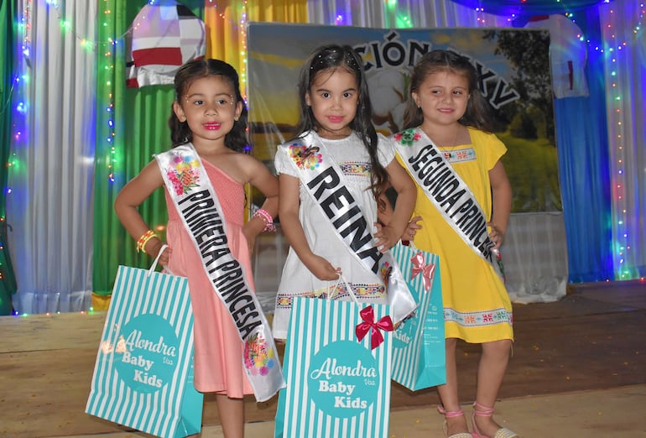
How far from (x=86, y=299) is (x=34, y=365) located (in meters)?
1.77

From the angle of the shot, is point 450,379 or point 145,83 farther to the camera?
point 145,83

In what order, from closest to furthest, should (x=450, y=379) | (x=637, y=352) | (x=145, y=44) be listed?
(x=450, y=379)
(x=637, y=352)
(x=145, y=44)

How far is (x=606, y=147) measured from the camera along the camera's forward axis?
5.82 metres

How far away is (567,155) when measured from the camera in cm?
575

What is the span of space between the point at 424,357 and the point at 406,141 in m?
0.64

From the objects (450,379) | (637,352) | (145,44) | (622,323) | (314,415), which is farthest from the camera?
(145,44)

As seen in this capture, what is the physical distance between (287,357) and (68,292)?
360 centimetres

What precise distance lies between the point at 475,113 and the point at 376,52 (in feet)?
9.31

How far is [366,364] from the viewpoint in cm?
173

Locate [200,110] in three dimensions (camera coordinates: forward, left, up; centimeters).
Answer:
(188, 32, 28)

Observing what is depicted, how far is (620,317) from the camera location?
13.4 feet

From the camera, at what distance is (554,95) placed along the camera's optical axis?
5.52 m

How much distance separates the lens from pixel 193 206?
1.85 meters

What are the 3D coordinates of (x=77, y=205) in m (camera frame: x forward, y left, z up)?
(4.89, 1.67, 0.09)

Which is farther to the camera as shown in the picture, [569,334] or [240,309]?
[569,334]

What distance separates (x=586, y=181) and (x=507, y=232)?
0.98 m

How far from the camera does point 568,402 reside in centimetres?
242

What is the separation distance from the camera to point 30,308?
15.9 ft

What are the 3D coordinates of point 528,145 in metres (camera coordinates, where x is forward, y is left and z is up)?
(5.22, -1.50, 0.53)

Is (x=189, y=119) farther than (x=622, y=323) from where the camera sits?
No

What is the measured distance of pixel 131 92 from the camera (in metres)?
4.90

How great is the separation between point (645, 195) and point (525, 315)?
223 cm
